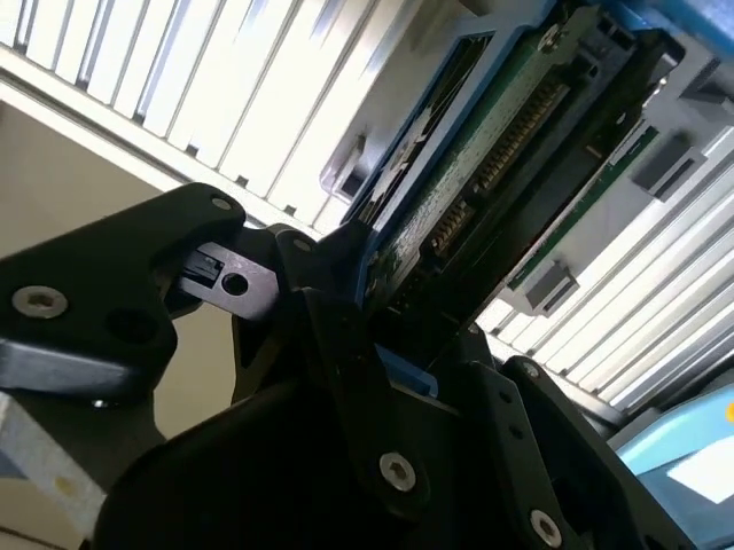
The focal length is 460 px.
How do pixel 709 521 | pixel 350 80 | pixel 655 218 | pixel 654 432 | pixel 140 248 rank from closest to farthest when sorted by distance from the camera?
pixel 140 248
pixel 350 80
pixel 655 218
pixel 654 432
pixel 709 521

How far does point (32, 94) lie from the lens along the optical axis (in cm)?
31.7

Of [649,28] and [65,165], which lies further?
[65,165]

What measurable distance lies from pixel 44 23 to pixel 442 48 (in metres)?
0.258

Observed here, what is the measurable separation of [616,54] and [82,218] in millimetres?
392

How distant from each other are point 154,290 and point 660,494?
50.4 cm

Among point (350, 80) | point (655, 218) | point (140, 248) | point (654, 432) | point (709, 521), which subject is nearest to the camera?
point (140, 248)

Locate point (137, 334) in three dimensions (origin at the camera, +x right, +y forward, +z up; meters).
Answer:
(-0.037, 0.073, -0.010)

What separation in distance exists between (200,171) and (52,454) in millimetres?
306

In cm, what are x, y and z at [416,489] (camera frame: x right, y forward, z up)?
(0.8, 6.5, -3.1)

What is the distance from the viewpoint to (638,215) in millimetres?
329

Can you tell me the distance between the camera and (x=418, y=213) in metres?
0.129

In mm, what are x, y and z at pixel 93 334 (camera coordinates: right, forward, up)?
(-40, 66, -9)

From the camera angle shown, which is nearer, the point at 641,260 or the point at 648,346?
the point at 641,260

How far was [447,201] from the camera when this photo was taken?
0.379 ft

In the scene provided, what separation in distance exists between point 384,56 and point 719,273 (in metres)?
0.302

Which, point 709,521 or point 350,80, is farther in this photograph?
point 709,521

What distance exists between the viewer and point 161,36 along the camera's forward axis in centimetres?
29.3

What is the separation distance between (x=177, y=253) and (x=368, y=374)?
0.045 meters

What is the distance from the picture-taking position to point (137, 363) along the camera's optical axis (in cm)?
6.6

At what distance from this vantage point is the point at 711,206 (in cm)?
32.3

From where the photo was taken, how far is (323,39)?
0.942 feet

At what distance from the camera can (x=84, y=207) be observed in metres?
0.361
